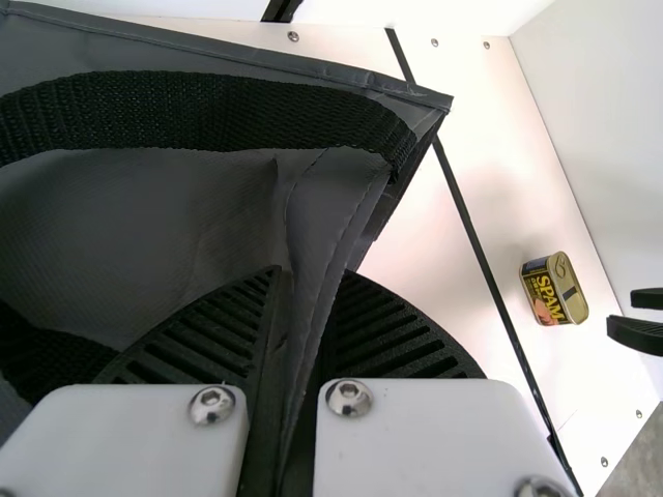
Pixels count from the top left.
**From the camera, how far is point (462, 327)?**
Maybe 50.1 cm.

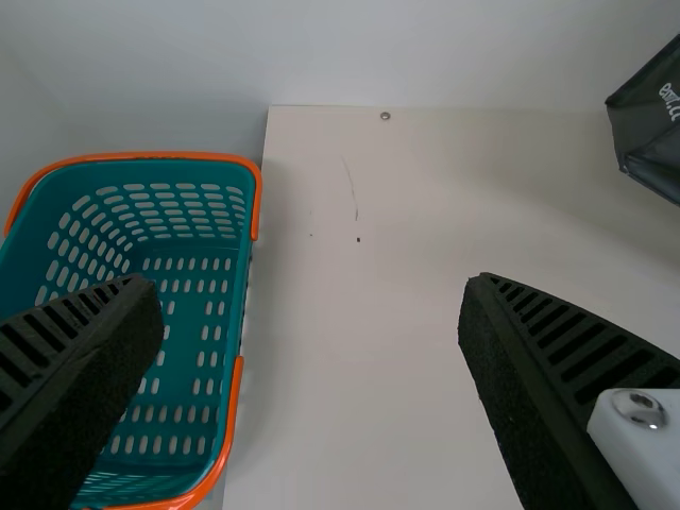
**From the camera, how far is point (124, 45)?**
Maybe 52.7 cm.

